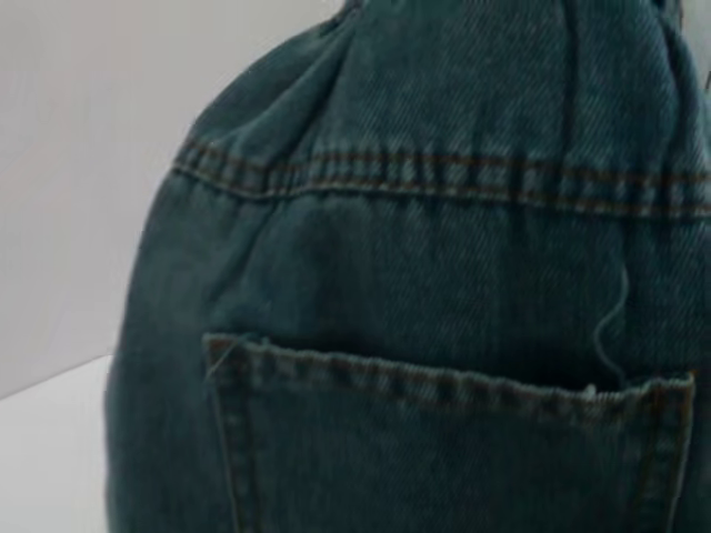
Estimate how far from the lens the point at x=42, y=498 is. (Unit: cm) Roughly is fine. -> 34 cm
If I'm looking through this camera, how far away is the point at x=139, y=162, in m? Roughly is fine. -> 0.50 m
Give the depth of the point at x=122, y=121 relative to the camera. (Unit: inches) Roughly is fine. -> 19 in
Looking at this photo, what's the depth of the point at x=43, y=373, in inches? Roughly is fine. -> 19 in
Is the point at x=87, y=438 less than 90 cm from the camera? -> yes
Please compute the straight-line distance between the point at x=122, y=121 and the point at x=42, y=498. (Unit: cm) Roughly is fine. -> 26 cm
